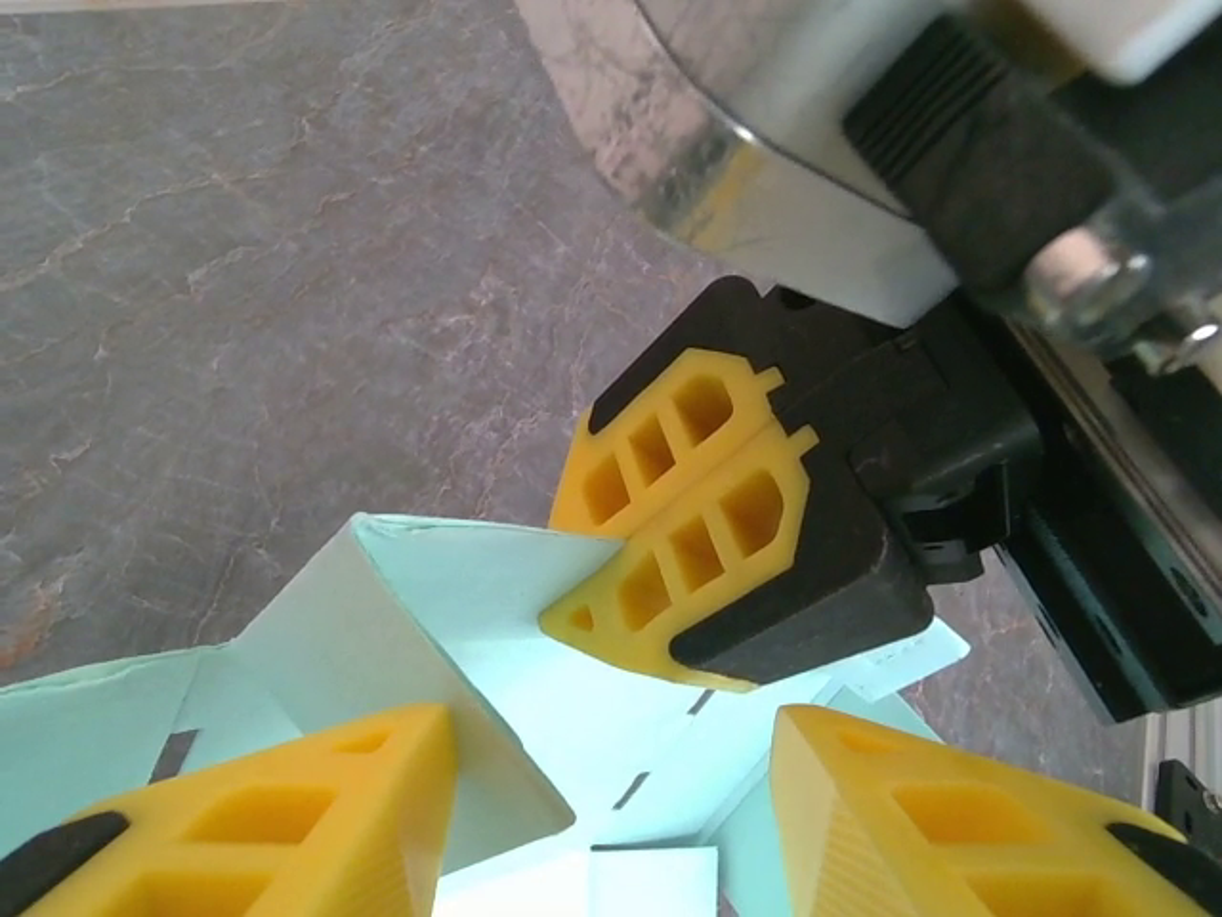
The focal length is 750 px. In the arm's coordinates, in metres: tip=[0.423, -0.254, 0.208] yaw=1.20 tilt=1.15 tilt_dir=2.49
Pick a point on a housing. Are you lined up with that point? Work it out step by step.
Housing: pixel (1108, 518)
Where the gripper would land if lowered vertically: (288, 887)
Error right in the image ≈ 0.049 m
Error up in the image ≈ 0.023 m
Image right, in the arm's axes = (cos(yaw), sin(yaw)) = (cos(1.20), sin(1.20)) = (0.362, 0.932)
Image up, in the arm's axes = (-sin(yaw), cos(yaw)) = (-0.932, 0.362)
Move = error right × image right + error up × image up = 0.049 × (0.362, 0.932) + 0.023 × (-0.932, 0.362) = (-0.004, 0.054) m
Target = tip + move = (0.423, -0.254) + (-0.004, 0.054) = (0.419, -0.200) m
Length of the move = √((-0.004)² + 0.054²) = 0.054 m
Lined up (within 0.02 m)? 0.054 ≥ 0.02, so no
